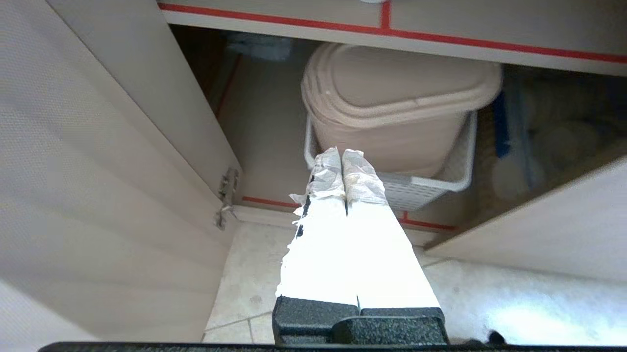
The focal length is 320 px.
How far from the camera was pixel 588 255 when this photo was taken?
500 mm

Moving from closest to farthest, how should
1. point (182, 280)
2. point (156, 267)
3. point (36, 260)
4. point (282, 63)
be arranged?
point (36, 260)
point (156, 267)
point (182, 280)
point (282, 63)

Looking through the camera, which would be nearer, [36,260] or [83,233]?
[36,260]

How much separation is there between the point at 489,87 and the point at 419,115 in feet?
0.302

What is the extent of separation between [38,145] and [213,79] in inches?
24.55

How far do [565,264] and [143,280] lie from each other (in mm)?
689

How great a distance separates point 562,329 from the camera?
661 millimetres

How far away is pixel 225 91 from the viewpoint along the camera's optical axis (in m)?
0.783

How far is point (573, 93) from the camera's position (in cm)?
52.6

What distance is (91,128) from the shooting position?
248 millimetres

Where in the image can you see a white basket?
(441, 183)

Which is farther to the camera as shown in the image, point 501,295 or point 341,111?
point 501,295

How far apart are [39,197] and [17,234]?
0.086 feet

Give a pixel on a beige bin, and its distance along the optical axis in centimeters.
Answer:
(396, 102), 38.8 centimeters

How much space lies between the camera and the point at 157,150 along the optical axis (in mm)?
341

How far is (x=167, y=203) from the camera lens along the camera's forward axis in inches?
15.02

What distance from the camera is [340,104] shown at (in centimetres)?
39.4

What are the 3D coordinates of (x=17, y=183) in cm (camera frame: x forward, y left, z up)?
(19.8, 18.6, -0.3)

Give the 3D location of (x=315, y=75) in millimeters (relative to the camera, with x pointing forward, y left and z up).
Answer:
(417, -3, 136)
